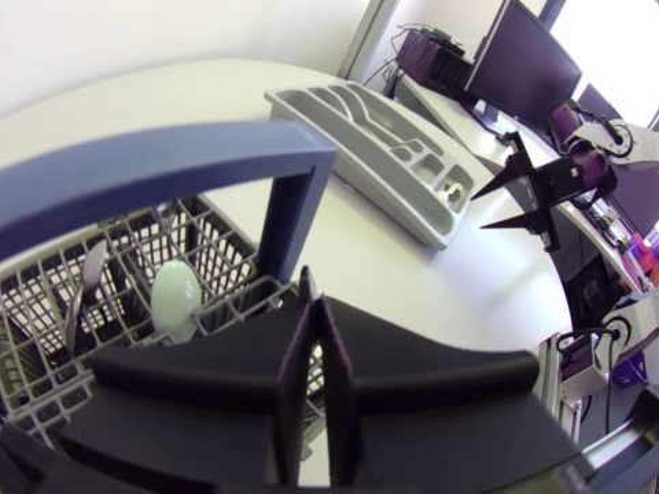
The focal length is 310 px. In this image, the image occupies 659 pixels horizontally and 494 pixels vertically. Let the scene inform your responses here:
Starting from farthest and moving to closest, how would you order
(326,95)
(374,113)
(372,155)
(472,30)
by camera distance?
1. (472,30)
2. (374,113)
3. (326,95)
4. (372,155)

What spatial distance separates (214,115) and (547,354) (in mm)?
636

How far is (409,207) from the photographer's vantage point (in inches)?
15.68

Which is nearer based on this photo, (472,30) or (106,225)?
(106,225)

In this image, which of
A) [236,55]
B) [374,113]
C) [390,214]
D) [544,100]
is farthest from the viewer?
[544,100]

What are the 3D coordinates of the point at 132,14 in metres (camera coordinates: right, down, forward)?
(-0.368, -0.431, 0.371)

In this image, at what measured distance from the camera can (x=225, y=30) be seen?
59.8cm

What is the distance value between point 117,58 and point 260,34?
423mm

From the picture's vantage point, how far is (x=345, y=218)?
15.72 inches

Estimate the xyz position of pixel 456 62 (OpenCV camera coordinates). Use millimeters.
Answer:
(533, -743, 1037)

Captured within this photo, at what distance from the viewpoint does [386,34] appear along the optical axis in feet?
3.804

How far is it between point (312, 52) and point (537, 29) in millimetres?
902

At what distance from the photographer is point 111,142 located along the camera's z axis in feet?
0.151

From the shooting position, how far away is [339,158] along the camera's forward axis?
16.84 inches

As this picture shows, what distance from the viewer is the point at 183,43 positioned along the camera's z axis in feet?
1.731

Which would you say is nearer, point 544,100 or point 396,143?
point 396,143

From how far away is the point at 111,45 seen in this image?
1.271 feet

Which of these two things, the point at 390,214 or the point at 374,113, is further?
the point at 374,113

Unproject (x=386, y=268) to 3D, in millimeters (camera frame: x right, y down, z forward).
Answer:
(69, 26, 371)

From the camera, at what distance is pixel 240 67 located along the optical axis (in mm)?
614

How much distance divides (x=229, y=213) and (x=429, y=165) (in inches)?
15.36

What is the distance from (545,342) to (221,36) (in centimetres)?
91.8

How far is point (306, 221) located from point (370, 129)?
0.524 metres
